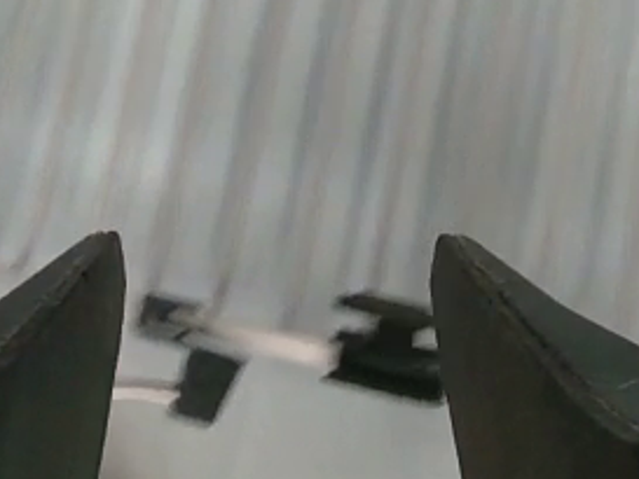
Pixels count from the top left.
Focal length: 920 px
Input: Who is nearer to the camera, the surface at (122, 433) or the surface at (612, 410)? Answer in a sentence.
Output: Of the surface at (122, 433) and the surface at (612, 410), the shallower in depth is the surface at (612, 410).
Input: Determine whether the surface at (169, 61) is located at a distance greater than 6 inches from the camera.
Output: yes
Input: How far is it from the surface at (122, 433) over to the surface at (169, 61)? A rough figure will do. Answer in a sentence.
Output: The surface at (122, 433) and the surface at (169, 61) are 6 inches apart.
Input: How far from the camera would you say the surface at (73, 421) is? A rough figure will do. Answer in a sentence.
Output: The range from the camera to the surface at (73, 421) is 5 inches.
